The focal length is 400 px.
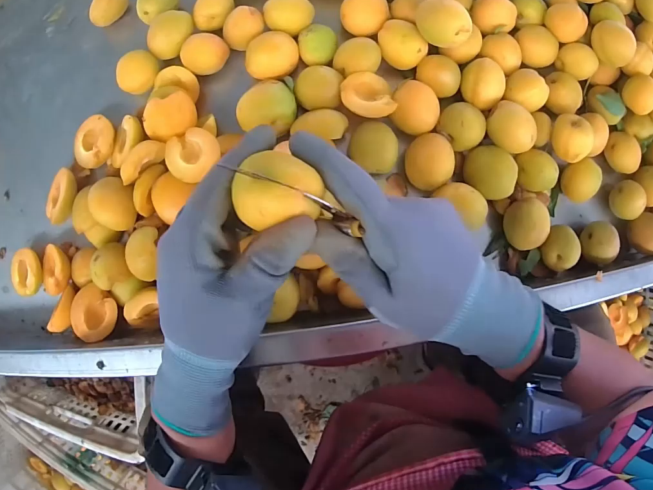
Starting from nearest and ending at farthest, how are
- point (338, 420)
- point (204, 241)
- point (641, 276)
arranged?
point (204, 241), point (641, 276), point (338, 420)

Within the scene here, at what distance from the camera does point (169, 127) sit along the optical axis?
30.0 cm

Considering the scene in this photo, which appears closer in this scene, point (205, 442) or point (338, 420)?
point (205, 442)

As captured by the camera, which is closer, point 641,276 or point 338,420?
point 641,276

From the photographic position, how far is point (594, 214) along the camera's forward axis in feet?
1.169

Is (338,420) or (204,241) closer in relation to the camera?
(204,241)

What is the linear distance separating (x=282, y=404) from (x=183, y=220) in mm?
637

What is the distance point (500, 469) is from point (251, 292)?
22.7cm

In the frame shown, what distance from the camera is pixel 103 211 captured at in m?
0.309

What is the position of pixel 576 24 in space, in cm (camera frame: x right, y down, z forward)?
(24.0, -22.4, 29.2)

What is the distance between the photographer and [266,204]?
19.3 centimetres

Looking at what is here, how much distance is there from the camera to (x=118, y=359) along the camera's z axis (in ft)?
0.989

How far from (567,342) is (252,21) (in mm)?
354

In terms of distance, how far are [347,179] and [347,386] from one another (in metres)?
0.629

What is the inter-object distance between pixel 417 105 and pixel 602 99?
0.688 feet

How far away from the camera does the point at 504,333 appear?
0.704ft

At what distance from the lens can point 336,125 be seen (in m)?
0.310

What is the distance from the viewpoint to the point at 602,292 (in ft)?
1.004

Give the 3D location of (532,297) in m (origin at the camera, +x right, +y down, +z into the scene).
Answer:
(0.132, 0.035, 0.230)

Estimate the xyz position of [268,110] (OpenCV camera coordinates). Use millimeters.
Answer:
(-50, -109, 311)

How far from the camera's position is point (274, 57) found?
0.310 metres

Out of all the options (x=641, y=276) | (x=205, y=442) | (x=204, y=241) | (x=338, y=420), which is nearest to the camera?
(x=204, y=241)

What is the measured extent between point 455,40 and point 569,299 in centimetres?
25.2
